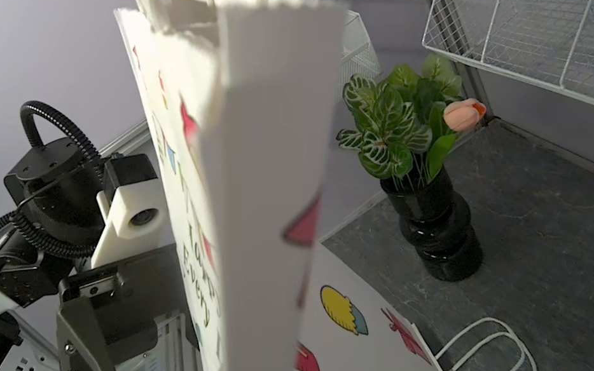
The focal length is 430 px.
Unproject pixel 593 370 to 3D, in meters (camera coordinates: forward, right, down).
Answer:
(0.557, 0.328, 0.189)

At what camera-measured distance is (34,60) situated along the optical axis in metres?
0.650

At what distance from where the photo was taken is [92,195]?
0.322 meters

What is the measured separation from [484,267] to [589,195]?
183 mm

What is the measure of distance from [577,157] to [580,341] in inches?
12.39

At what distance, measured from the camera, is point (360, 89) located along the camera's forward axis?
0.596m

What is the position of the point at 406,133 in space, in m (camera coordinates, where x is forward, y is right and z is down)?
(0.562, 0.136, -0.065)

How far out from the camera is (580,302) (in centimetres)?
61.1

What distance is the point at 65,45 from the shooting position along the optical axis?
65.5 centimetres

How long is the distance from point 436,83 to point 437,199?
0.151m

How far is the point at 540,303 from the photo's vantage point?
631 mm

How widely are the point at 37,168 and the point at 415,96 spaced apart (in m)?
0.483

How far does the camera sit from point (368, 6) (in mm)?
783

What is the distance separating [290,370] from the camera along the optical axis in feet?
0.211

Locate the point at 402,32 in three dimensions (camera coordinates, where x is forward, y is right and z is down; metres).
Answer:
(0.827, 0.200, -0.279)

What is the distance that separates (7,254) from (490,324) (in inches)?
23.42

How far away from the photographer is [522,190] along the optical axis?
762 mm

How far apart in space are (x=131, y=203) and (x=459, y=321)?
0.543 metres
